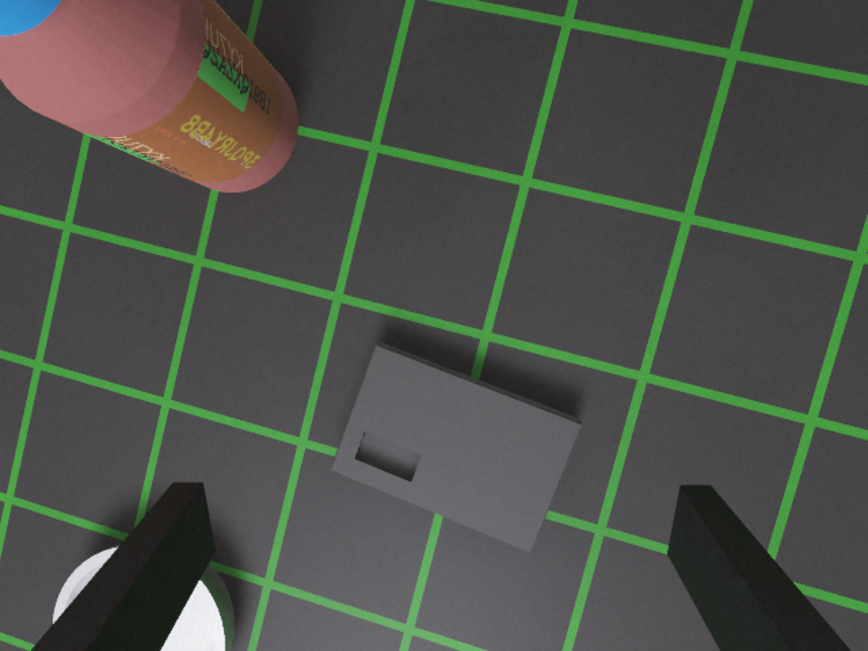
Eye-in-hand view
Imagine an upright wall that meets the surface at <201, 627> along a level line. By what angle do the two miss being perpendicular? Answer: Approximately 0 deg
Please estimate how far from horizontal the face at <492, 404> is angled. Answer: Approximately 0 deg
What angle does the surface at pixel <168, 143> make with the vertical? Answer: Approximately 0 deg
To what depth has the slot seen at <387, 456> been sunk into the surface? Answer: Approximately 3 mm
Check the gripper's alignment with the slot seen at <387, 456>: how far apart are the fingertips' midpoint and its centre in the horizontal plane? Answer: Approximately 27 mm
